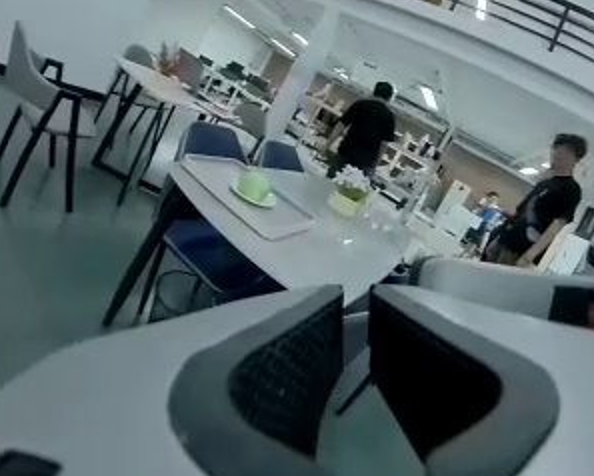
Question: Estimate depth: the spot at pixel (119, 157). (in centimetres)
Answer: About 227.9 cm from the camera.

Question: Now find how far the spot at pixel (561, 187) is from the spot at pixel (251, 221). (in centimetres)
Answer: Looks like 194.7 cm.

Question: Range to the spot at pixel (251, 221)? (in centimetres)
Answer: Its depth is about 78.6 cm.

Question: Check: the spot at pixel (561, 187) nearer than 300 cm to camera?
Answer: Yes.

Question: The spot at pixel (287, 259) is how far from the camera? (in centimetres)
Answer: 73.9 cm or so.

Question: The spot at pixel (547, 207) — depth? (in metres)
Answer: I'd say 1.554 m.

